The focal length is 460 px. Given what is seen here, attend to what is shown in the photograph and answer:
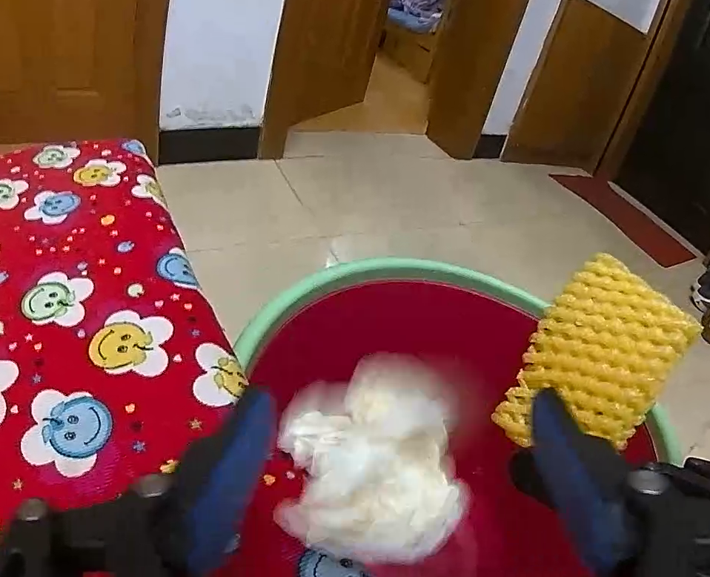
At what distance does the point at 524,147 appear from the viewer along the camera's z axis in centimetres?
204.0

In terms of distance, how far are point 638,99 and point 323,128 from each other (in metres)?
1.68

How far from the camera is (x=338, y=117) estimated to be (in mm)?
2003

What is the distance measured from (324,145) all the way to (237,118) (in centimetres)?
42.0

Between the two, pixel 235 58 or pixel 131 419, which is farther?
pixel 235 58

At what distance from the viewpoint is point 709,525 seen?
5.9 cm

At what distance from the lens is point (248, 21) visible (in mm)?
1190

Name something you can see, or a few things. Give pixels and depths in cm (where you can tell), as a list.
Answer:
- crumpled cream paper wad (376,466)
- red flower-print cloth (42,259): 20.1 cm

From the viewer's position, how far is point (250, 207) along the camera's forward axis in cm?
130.3

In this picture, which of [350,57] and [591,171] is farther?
[591,171]

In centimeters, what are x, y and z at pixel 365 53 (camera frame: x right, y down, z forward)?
(2.6, -115.1, 202.8)

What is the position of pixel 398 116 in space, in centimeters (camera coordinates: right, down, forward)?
(20.7, -86.8, 218.9)

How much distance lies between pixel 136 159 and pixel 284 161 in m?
1.31

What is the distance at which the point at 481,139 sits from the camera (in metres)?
1.93

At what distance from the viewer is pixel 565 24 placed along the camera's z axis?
5.251 ft

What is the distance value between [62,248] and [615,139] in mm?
2612

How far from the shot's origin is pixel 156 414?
6.09 inches

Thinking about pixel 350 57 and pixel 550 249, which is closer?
pixel 550 249
